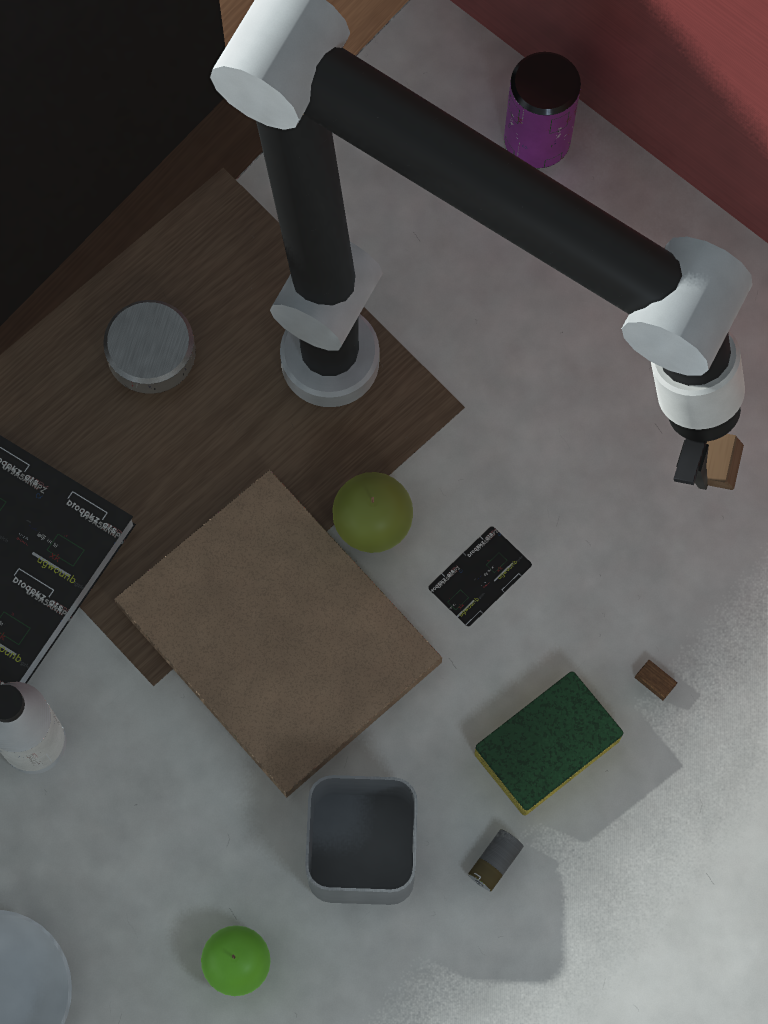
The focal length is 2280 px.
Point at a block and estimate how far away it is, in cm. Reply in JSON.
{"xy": [656, 680], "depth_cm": 207.5}
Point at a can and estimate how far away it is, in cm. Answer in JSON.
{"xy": [542, 108], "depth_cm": 212.5}
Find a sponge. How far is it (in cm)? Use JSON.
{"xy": [548, 743], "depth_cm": 203.8}
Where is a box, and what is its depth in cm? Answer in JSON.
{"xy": [278, 632], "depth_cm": 207.6}
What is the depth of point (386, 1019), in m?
2.000
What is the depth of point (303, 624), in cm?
207.8
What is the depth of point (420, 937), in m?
2.021
